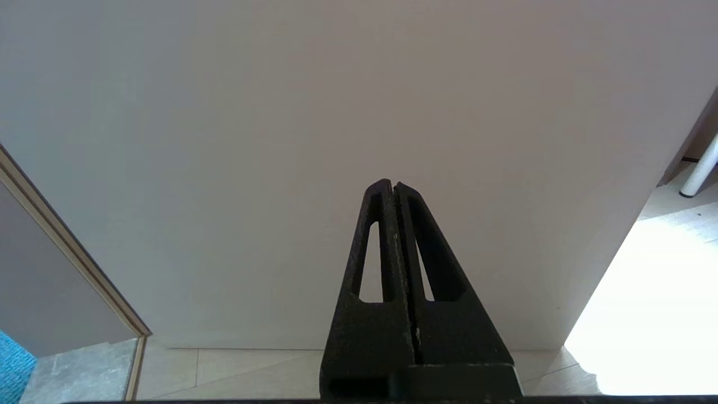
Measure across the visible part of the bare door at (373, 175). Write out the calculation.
True span ≈ 91.1 cm
Edges: (28, 175), (661, 175)
Span in pixels = 661 - 28 = 633 px
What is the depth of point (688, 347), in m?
0.84
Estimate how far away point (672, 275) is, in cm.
97.9
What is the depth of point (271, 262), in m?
0.66
